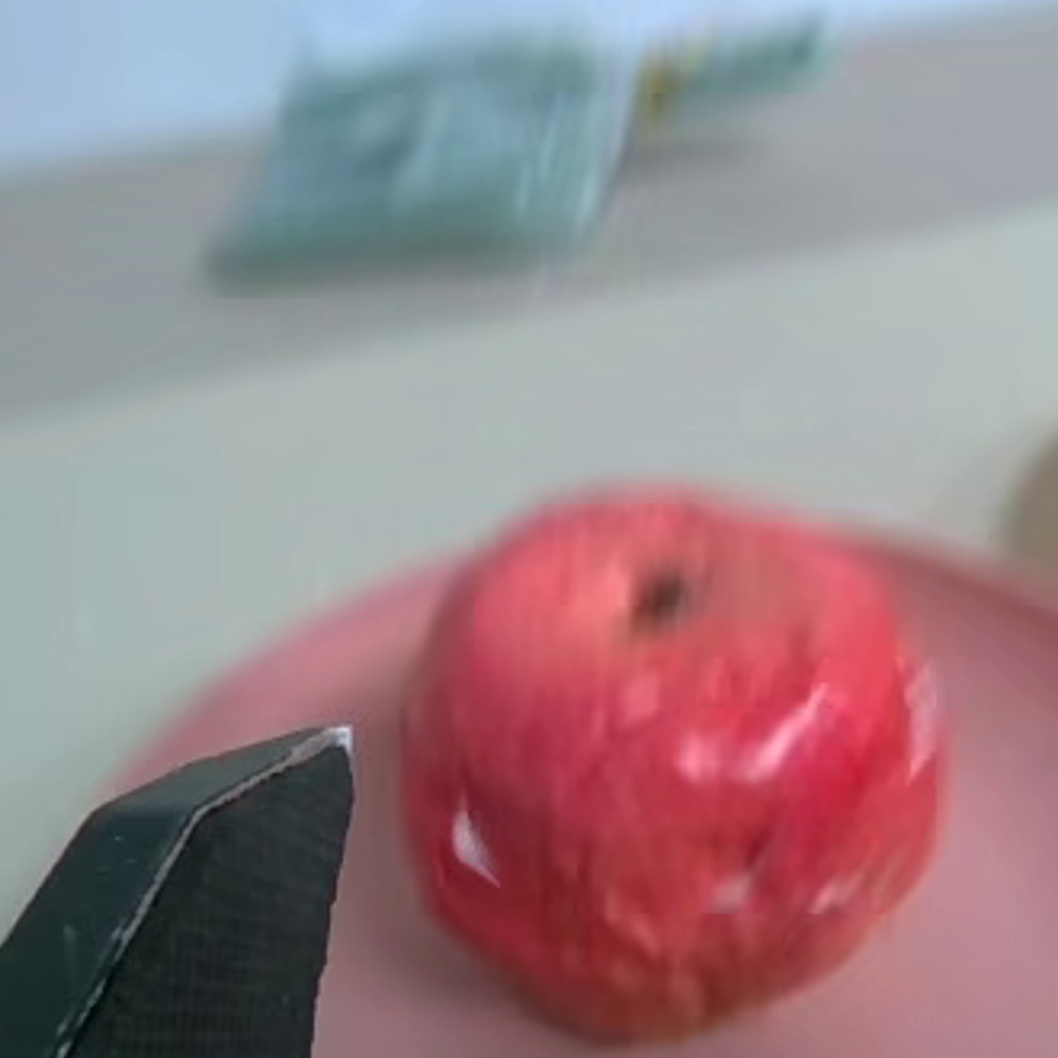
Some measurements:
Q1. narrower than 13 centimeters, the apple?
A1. yes

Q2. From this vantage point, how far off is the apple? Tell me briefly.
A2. I'd say 16.5 centimeters.

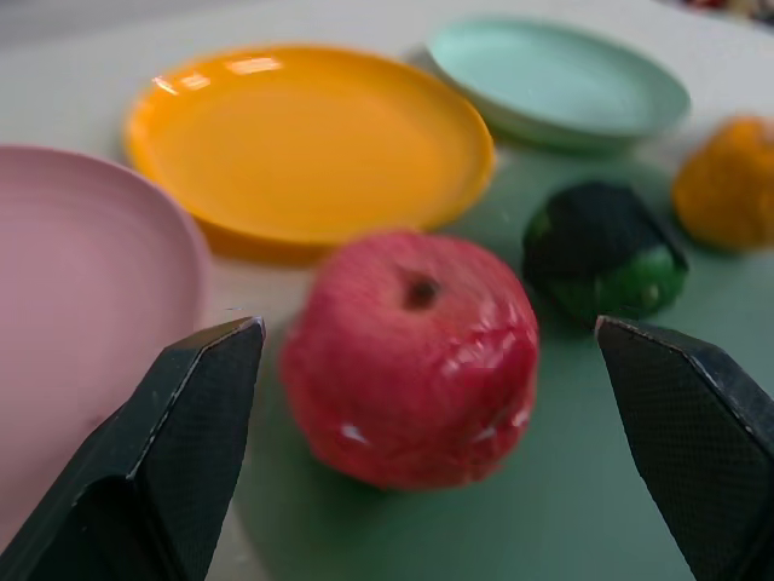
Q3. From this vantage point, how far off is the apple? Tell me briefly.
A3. I'd say 11.1 centimeters.

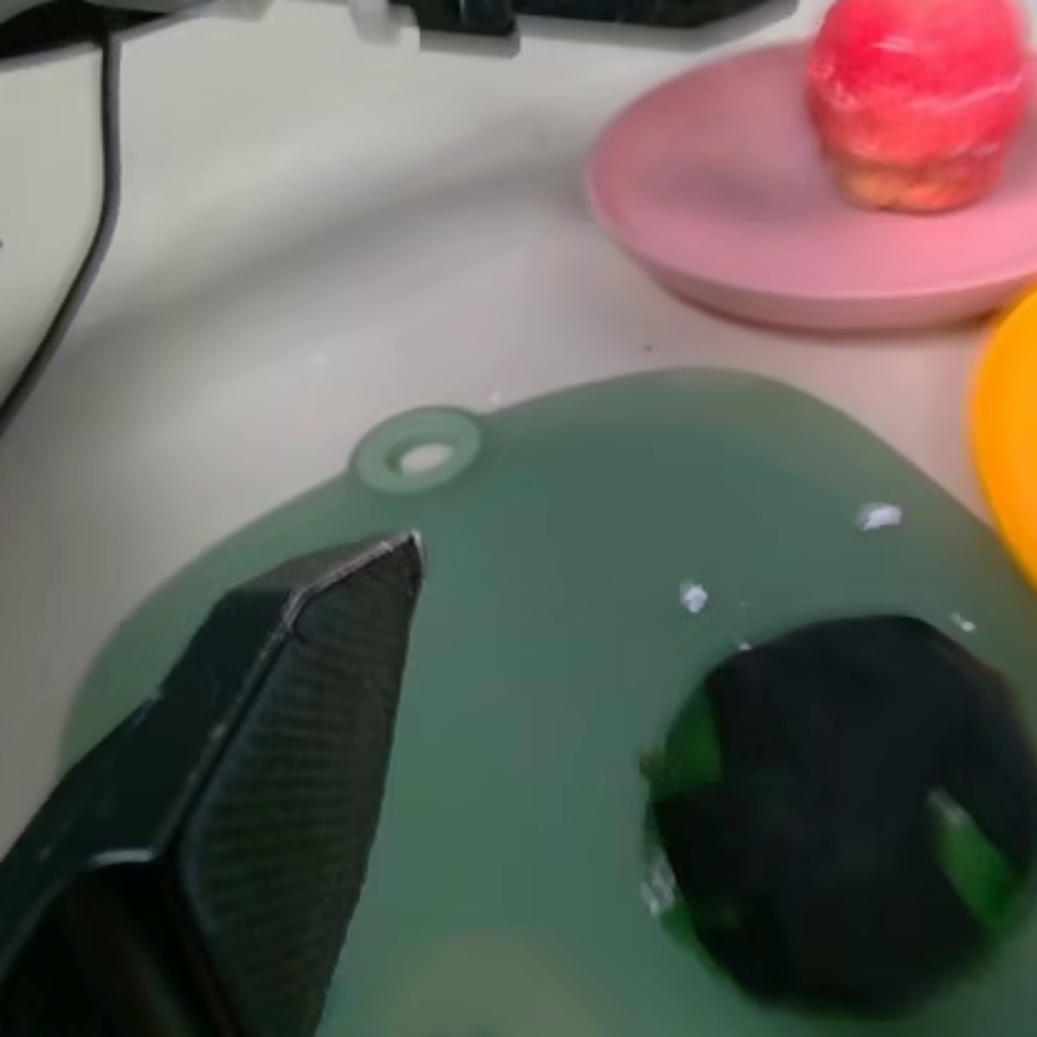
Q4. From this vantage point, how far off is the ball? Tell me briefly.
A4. I'd say 14.2 centimeters.

